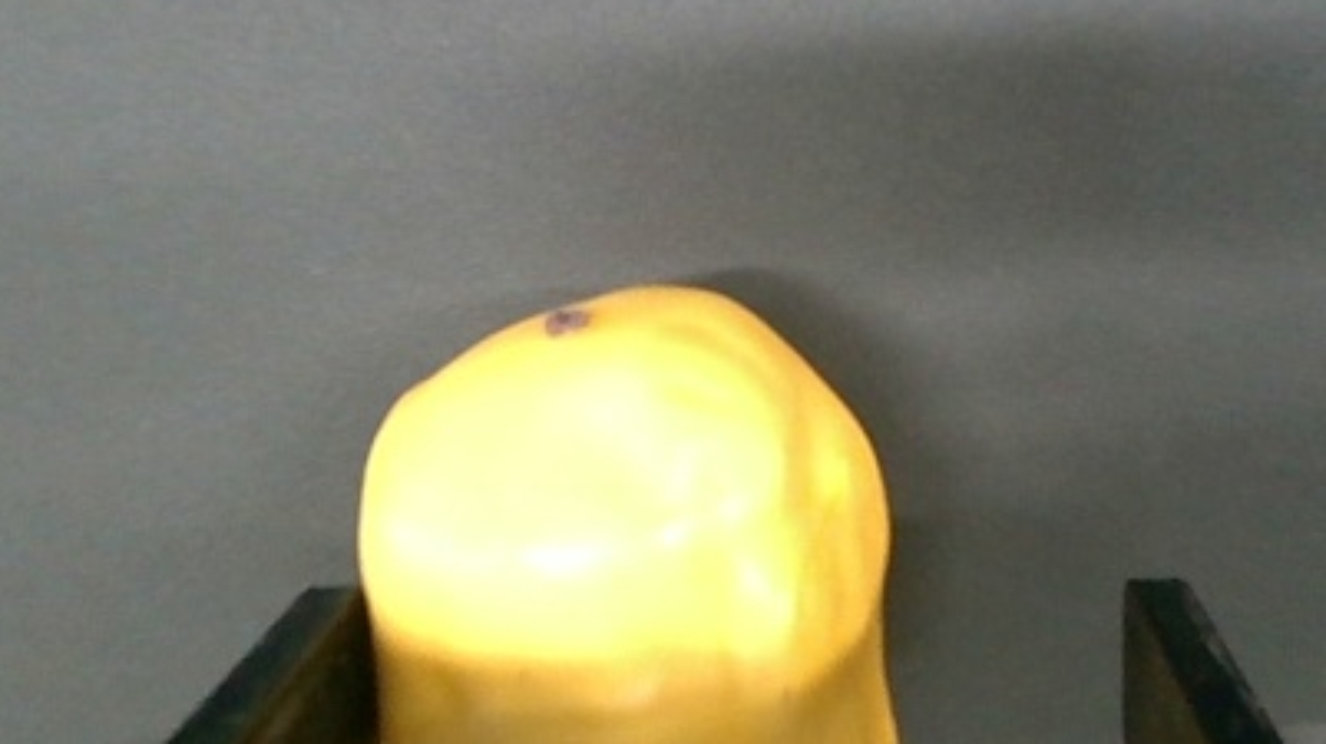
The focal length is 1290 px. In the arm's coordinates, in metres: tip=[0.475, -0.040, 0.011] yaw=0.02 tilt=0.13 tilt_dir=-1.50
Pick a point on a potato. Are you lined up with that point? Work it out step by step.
Potato: at (636, 616)
Spot straight below the gripper: (753, 667)
Gap right in the picture ≈ -0.010 m
Gap up in the picture ≈ 0.024 m
Picture right, in the arm's axes = (cos(yaw), sin(yaw)) = (cos(0.02), sin(0.02)) = (1.000, 0.020)
Picture up, in the arm's axes = (-sin(yaw), cos(yaw)) = (-0.020, 1.000)
Move = gap right · picture right + gap up · picture up = -0.010 · (1.000, 0.020) + 0.024 · (-0.020, 1.000) = (-0.010, 0.024) m
Goal = tip + move = (0.475, -0.040) + (-0.010, 0.024) = (0.465, -0.016) m
Distance to move = √((-0.010)² + 0.024²) = 0.026 m
Lined up (within 0.02 m)? 0.026 ≥ 0.02, so no
